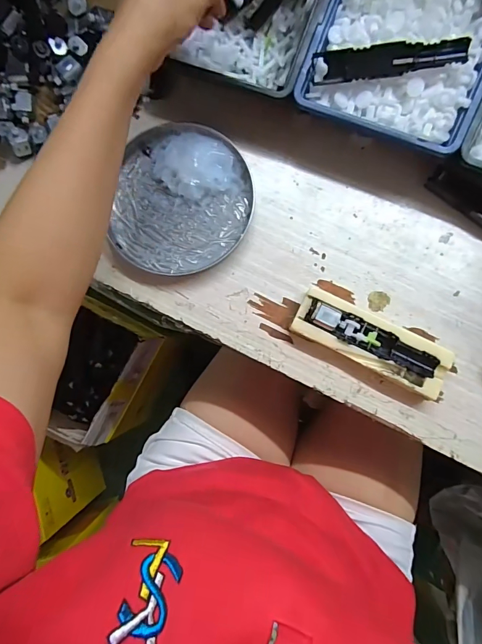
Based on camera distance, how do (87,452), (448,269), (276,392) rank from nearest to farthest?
(448,269) → (276,392) → (87,452)

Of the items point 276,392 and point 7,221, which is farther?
point 276,392

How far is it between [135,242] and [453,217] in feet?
1.01

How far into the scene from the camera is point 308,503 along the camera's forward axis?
40.0 cm

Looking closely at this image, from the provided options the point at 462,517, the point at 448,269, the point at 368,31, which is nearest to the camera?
the point at 368,31

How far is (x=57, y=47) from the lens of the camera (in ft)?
1.23

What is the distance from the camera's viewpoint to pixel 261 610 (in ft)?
0.73

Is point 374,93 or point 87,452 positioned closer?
point 374,93

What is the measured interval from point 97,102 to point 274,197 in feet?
0.59

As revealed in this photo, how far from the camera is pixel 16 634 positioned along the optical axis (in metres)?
0.15

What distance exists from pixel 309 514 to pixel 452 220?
31.2 cm

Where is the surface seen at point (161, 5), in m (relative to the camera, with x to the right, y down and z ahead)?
(-0.052, -0.207, 0.255)

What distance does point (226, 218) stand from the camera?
14.97 inches

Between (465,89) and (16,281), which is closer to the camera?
(16,281)

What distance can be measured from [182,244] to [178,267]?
0.079 ft

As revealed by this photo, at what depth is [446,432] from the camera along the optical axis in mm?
351

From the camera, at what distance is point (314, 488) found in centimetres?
44.1

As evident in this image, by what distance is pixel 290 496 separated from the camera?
396 mm

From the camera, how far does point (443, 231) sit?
36.6 centimetres

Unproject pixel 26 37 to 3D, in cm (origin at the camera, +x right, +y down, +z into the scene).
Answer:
(-20.3, -26.8, 36.7)

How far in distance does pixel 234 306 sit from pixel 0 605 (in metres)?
0.27

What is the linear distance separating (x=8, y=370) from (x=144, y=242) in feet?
0.65

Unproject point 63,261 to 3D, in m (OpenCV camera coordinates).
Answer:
(-0.121, -0.041, 0.264)
